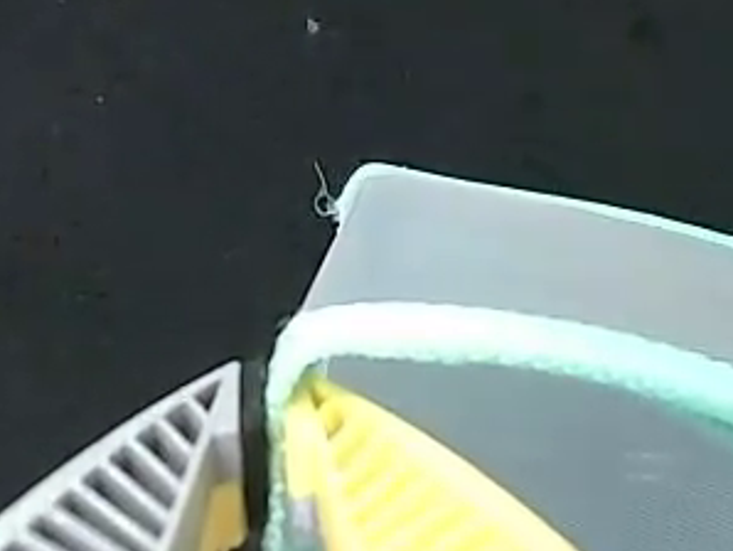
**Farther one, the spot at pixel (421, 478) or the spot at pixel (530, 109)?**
the spot at pixel (530, 109)

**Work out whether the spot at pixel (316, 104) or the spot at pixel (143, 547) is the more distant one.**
the spot at pixel (316, 104)

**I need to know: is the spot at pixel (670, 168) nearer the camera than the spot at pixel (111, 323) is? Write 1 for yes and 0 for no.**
0

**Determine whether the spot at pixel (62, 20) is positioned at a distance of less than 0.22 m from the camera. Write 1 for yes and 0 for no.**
0

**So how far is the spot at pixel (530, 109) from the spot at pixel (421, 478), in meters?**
roughly 0.237 m

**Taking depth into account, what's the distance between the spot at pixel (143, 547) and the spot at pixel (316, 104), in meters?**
roughly 0.233 m

